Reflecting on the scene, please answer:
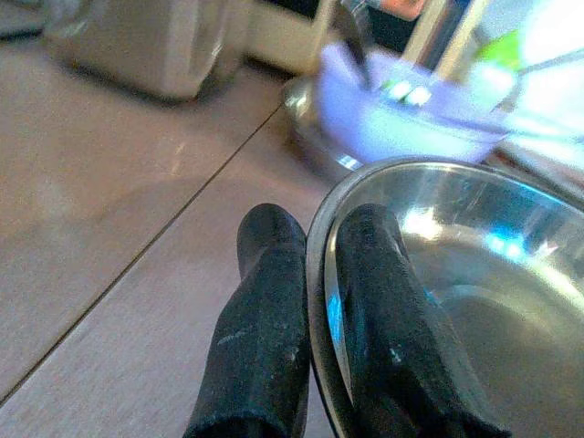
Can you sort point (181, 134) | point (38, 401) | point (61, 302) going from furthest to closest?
point (181, 134) > point (61, 302) > point (38, 401)

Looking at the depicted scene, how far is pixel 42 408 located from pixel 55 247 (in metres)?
0.065

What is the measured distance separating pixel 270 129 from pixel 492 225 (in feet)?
0.577

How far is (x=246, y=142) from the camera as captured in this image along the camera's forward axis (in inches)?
10.26

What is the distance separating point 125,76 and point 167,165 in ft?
0.267

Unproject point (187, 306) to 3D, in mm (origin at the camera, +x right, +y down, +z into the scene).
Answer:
(-42, 35, 146)

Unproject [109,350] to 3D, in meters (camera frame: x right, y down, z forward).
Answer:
(-0.062, 0.044, 0.123)

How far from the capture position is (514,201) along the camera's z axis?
6.62 inches

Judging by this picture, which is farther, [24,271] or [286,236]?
[24,271]

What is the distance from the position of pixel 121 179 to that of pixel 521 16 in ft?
1.603

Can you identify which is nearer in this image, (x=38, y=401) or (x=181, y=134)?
(x=38, y=401)

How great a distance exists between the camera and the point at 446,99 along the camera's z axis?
0.307 meters

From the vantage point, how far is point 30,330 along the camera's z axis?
0.121 meters

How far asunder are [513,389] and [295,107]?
0.201 m

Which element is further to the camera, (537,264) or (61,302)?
(537,264)

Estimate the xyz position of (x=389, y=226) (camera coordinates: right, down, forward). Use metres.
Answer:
(0.023, 0.002, 0.089)

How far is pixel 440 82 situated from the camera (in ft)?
1.023

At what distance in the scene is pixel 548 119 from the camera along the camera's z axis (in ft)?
1.591

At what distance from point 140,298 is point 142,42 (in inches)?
6.69

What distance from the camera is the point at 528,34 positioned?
44.0 cm

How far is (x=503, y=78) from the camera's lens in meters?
0.375

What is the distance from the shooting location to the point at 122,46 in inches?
9.12

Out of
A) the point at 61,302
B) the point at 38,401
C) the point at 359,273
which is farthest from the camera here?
the point at 61,302
